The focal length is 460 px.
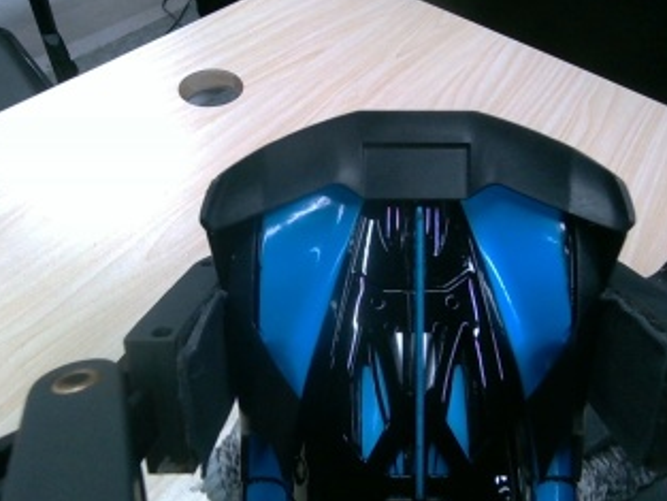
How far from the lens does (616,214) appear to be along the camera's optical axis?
0.068 m

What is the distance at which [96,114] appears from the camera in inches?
13.54

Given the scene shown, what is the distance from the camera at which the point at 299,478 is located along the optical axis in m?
0.078

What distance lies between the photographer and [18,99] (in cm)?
70.3

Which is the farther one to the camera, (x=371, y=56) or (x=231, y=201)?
(x=371, y=56)

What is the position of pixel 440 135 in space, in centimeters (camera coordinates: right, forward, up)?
(1.7, 7.1, 1.8)

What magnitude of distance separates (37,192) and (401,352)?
30.1cm

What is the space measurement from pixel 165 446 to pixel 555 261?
0.065 meters

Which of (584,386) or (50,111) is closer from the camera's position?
(584,386)

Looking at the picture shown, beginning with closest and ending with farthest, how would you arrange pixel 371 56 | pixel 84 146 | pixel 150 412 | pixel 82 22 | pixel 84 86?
pixel 150 412 < pixel 84 146 < pixel 84 86 < pixel 371 56 < pixel 82 22

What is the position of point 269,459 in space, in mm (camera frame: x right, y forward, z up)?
(-11, 77, -35)

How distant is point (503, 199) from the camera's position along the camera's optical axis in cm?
7.1

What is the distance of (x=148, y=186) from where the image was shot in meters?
0.304

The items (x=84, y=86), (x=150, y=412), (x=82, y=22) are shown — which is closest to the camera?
(x=150, y=412)

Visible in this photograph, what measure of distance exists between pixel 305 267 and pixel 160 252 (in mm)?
222

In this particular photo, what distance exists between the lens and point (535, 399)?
0.072 meters

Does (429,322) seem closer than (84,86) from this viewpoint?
Yes

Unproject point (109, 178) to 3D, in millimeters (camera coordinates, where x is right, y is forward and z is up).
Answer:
(-144, 307, 47)

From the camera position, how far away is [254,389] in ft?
0.254

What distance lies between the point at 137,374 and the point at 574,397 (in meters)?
0.067

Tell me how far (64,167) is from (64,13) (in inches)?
59.16

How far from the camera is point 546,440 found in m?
0.073
